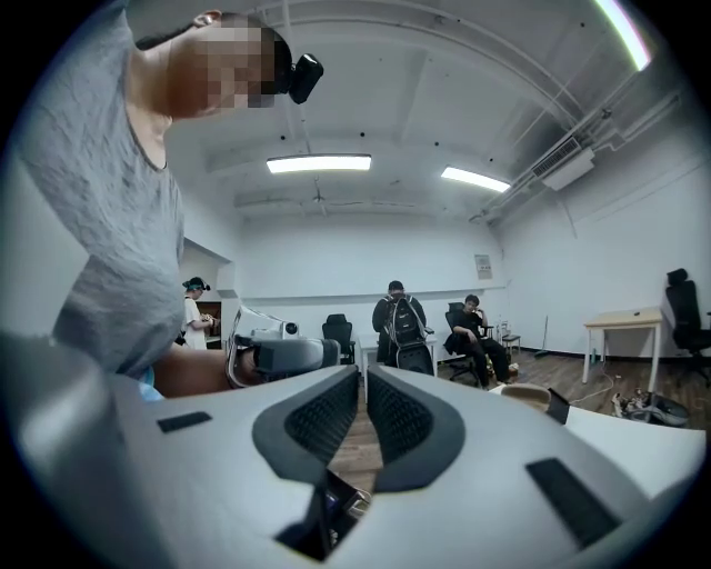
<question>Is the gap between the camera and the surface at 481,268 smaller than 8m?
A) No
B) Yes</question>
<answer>B)</answer>
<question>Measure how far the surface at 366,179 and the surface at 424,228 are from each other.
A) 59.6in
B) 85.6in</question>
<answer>A)</answer>
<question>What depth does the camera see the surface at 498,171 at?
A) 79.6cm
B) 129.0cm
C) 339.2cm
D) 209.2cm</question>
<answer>D)</answer>
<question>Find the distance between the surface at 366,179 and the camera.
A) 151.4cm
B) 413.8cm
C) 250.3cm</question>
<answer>C)</answer>
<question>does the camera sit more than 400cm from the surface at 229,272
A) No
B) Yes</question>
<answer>A)</answer>
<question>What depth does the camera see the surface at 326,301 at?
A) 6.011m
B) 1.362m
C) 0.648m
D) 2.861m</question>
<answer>D)</answer>
